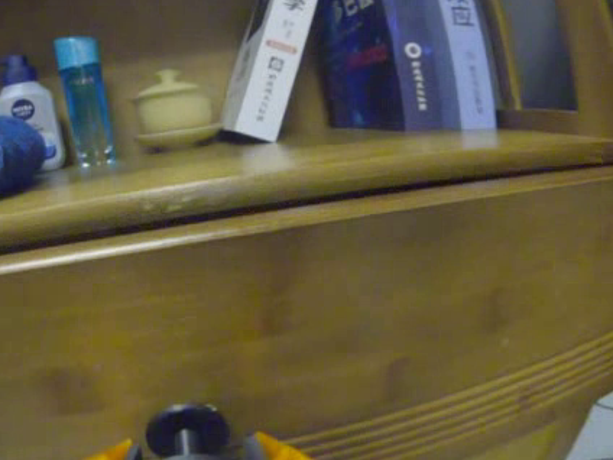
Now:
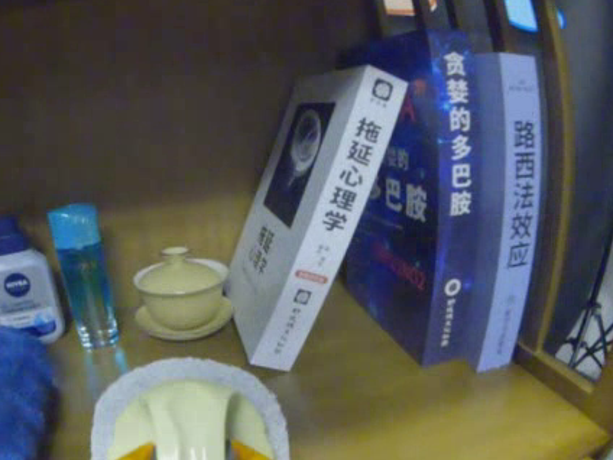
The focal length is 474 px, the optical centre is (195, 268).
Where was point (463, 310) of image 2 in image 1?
[429, 73]
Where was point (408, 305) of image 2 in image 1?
[381, 89]
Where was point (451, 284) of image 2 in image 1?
[410, 47]
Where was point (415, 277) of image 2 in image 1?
[379, 53]
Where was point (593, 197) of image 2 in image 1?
hidden
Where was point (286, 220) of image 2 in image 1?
[260, 28]
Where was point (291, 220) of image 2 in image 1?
[262, 23]
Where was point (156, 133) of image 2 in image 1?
[152, 3]
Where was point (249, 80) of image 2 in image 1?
out of view
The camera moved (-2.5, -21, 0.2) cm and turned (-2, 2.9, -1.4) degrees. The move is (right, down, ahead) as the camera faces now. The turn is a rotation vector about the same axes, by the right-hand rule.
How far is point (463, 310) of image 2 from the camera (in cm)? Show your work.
In image 1: (429, 73)
Lens distortion: too large to triangulate
Depth by eye ≈ 30.2 cm
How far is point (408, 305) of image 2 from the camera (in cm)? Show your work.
In image 1: (381, 89)
Lens distortion: too large to triangulate
Depth by eye ≈ 34.0 cm
